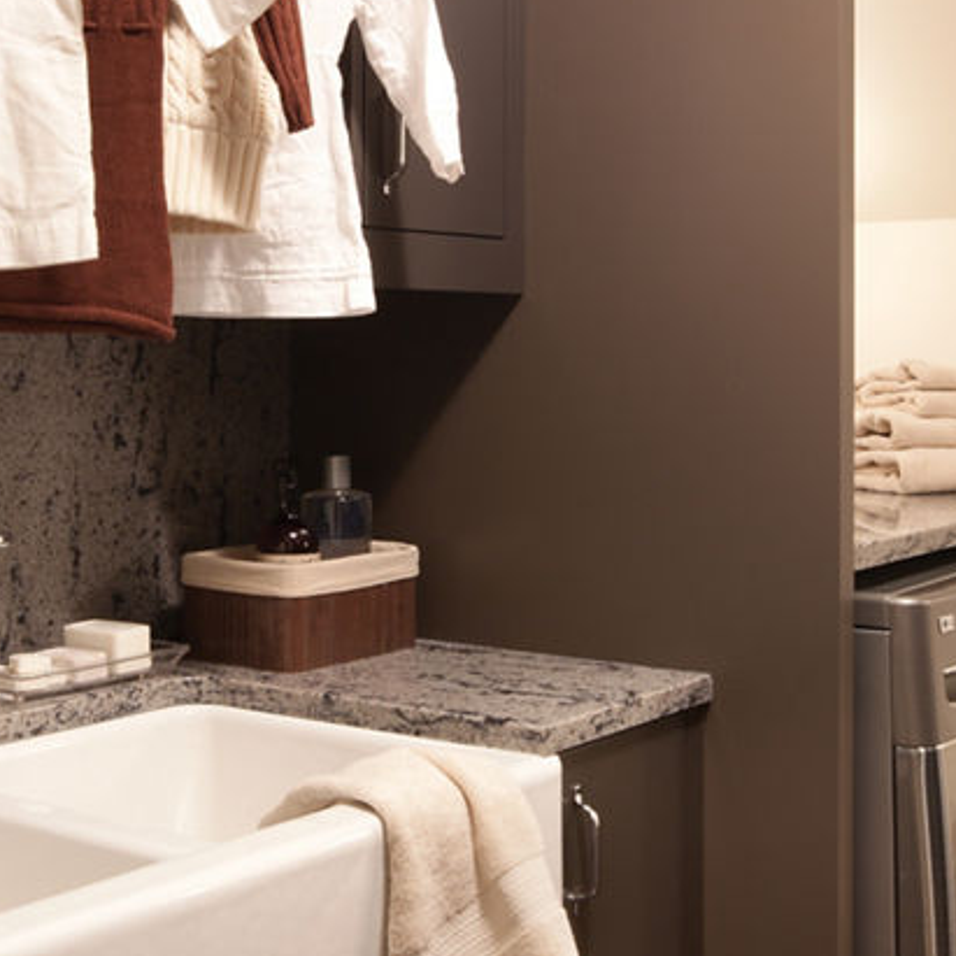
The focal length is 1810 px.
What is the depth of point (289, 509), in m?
2.20
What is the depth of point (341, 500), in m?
2.24
